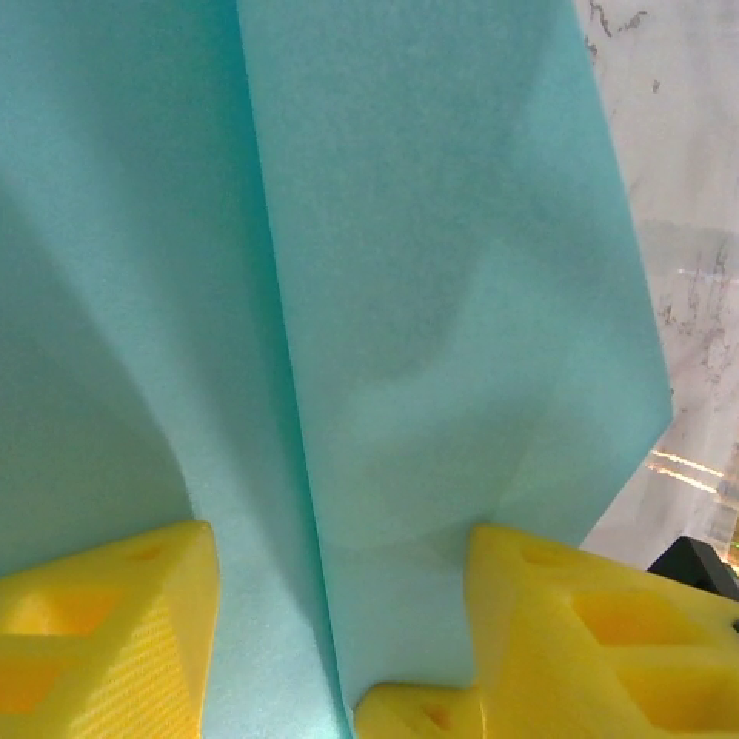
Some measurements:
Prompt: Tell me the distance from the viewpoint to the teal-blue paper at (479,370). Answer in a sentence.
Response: The teal-blue paper at (479,370) appears at a camera distance of 0.09 metres.

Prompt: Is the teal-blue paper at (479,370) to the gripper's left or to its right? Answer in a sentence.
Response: To grasp the teal-blue paper at (479,370), the jaws have to slide right.

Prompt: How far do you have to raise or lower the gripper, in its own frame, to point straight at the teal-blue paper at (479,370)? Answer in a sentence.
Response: The vertical component of the teal-blue paper at (479,370)'s offset from the gripper axis, in the wrist image, is 0.03 metres up.

